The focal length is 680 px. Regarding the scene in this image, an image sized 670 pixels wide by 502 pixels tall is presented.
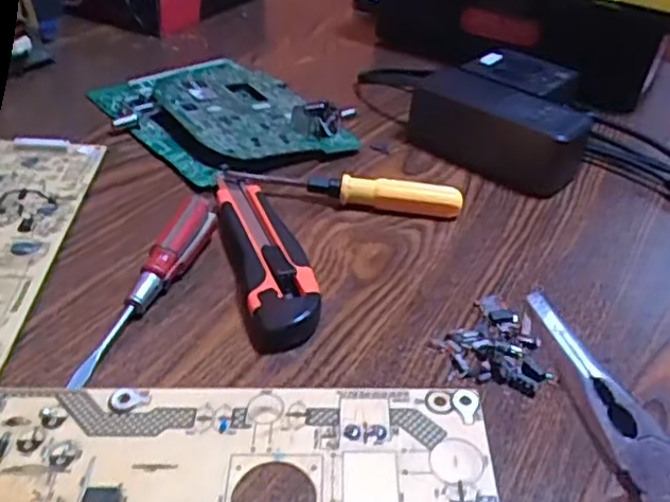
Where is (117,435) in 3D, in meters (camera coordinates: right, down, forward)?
(-0.067, 0.057, 0.210)

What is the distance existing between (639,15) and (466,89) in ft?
0.605

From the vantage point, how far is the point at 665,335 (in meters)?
0.383

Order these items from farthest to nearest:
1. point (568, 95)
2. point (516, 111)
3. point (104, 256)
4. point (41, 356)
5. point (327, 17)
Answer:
point (327, 17) → point (568, 95) → point (516, 111) → point (104, 256) → point (41, 356)

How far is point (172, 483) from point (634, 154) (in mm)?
458

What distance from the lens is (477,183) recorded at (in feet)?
1.634

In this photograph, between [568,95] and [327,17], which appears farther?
[327,17]

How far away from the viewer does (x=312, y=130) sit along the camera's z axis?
52.3cm

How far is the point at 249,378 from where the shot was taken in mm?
337

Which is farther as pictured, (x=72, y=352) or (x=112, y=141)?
(x=112, y=141)

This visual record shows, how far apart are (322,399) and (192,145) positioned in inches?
12.22

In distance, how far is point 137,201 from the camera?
44.9 cm

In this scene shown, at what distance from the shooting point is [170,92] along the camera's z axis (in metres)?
0.551

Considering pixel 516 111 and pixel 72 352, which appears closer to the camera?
pixel 72 352

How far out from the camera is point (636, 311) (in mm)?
396

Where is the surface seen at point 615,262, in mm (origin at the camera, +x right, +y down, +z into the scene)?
(178, 7, 432)

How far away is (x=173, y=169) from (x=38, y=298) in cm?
15.0

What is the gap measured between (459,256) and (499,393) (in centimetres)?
11.2

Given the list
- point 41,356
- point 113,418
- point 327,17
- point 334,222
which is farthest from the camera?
point 327,17

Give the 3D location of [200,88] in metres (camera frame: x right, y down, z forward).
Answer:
(-0.111, -0.135, 0.563)

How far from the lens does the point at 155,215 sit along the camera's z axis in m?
0.435

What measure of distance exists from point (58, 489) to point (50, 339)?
165mm

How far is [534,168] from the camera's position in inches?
20.79
